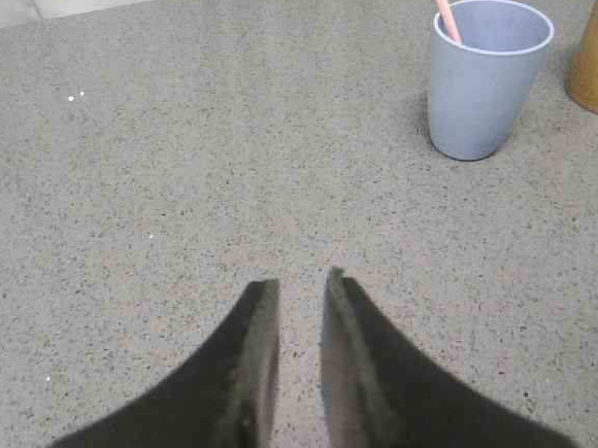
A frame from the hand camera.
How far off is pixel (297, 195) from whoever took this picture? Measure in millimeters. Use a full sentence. In this image, the depth of pixel (297, 195) is roughly 390 mm.
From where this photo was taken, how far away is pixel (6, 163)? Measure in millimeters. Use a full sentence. Along the camera's viewing axis, pixel (6, 163) is 431 mm out.
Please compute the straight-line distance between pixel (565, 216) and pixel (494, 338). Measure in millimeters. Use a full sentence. Pixel (494, 338) lies at a distance from pixel (565, 216) of about 119 mm.
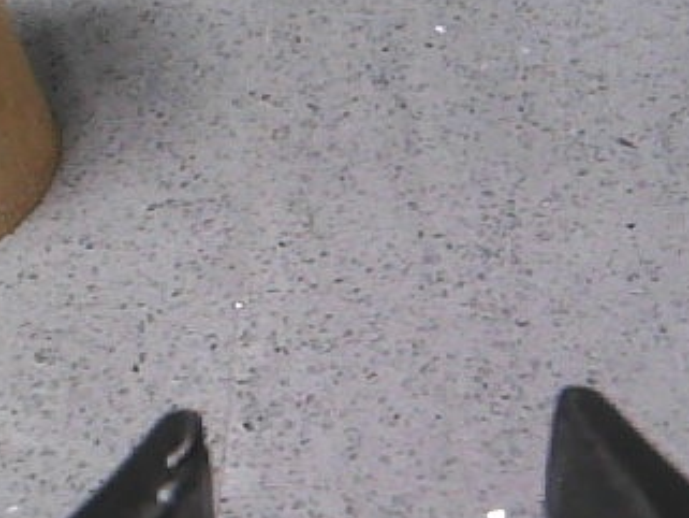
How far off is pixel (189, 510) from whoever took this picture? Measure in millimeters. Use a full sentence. In this image, the depth of pixel (189, 510) is roughly 98 mm.
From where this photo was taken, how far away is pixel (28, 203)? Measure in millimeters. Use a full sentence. Along the camera's viewing axis, pixel (28, 203) is 334 mm out.
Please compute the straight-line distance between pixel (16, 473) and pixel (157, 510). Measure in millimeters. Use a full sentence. Pixel (157, 510) lies at a distance from pixel (16, 473) of about 215 mm.
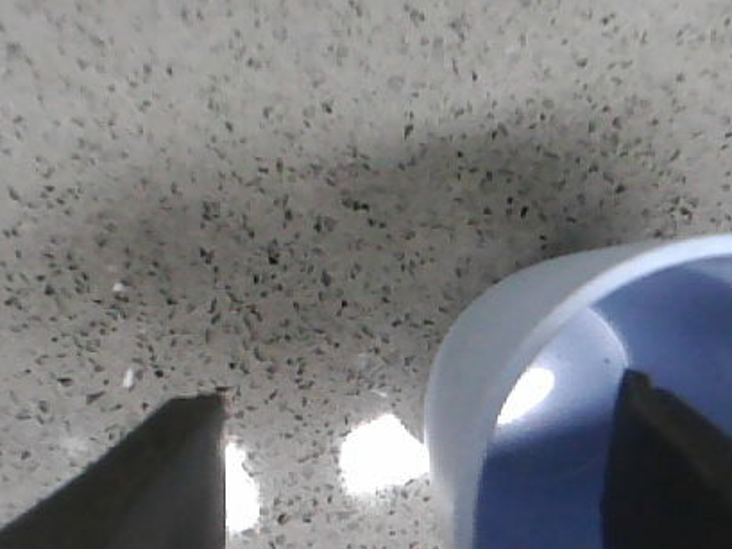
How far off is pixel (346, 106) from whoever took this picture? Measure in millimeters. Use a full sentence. In this image, the depth of pixel (346, 106) is roughly 214 mm.
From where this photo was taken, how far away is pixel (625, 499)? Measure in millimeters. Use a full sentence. Along the camera's viewing axis, pixel (625, 499) is 112 mm out.
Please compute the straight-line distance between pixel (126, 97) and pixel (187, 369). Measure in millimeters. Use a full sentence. Pixel (187, 369) lies at a distance from pixel (126, 97) of about 66 mm.
